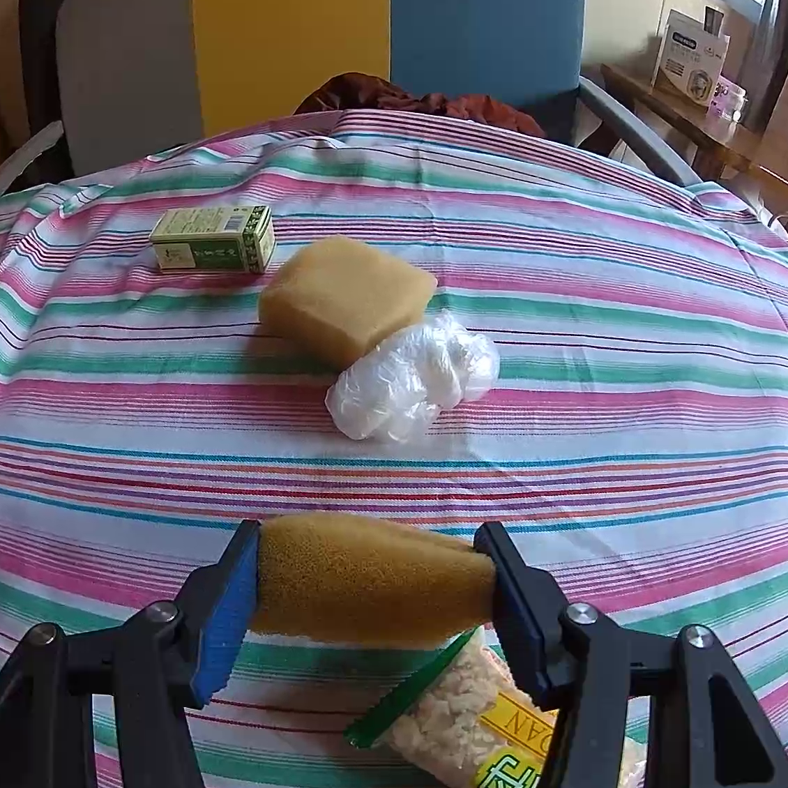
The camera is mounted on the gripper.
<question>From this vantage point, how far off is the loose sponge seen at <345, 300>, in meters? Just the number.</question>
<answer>0.183</answer>
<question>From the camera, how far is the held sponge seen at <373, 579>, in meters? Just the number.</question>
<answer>0.102</answer>
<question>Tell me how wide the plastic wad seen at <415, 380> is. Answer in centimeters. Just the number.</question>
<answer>3.9</answer>
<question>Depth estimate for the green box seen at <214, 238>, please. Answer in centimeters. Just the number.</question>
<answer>21.6</answer>
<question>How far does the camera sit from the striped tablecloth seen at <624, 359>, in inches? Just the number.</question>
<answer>8.3</answer>
